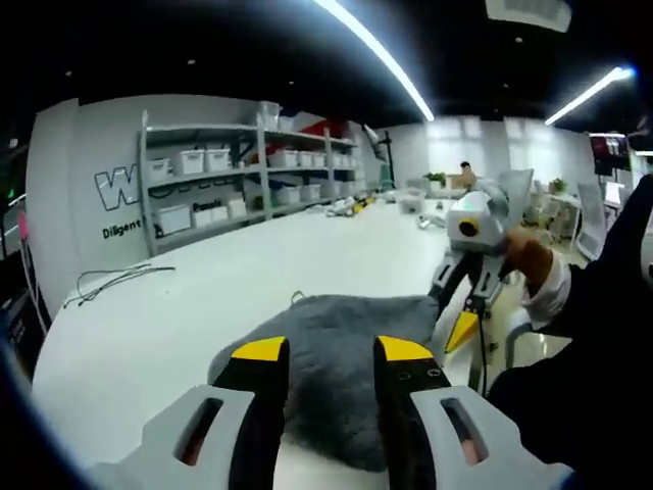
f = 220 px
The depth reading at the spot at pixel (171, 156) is 1.99 m.
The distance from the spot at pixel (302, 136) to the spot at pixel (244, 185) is 1.17 m.
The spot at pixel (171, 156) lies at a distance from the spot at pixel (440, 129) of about 5.89 m.
